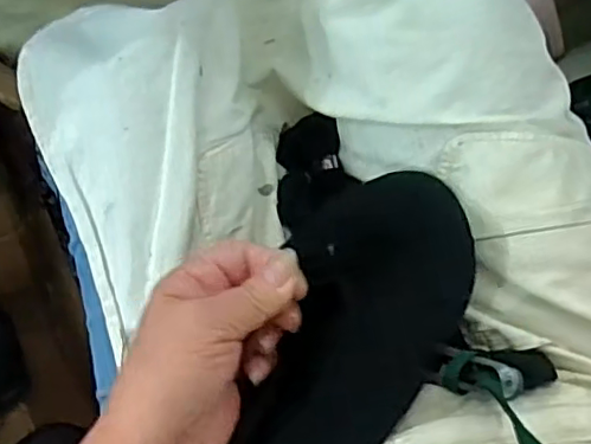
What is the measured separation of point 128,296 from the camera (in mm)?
374

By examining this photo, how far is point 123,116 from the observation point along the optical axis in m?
0.36

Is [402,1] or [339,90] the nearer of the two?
[402,1]

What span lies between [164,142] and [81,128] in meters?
0.05

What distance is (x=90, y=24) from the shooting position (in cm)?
37.3

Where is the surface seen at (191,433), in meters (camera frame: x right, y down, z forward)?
(-0.046, 0.094, 0.300)

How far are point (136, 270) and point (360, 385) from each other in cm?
13.4

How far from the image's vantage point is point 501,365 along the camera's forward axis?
369 millimetres

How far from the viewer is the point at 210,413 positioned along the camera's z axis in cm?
30.7

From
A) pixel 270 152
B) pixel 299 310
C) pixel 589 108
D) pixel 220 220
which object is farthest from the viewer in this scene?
pixel 589 108

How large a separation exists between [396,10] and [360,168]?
0.322 feet

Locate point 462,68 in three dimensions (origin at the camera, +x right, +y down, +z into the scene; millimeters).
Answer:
(89, -82, 363)

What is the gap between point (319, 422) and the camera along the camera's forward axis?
1.113 ft

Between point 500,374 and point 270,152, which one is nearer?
point 500,374

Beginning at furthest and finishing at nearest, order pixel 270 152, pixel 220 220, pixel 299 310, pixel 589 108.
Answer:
1. pixel 589 108
2. pixel 270 152
3. pixel 220 220
4. pixel 299 310

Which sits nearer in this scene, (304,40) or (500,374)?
(500,374)

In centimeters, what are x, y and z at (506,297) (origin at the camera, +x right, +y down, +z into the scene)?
(11.8, 4.2, 39.2)

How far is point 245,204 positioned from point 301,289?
0.08 metres

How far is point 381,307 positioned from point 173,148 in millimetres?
139

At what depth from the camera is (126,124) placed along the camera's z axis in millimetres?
358

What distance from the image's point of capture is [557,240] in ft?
1.24

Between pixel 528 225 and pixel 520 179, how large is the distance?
0.03m

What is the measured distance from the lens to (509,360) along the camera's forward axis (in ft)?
1.22
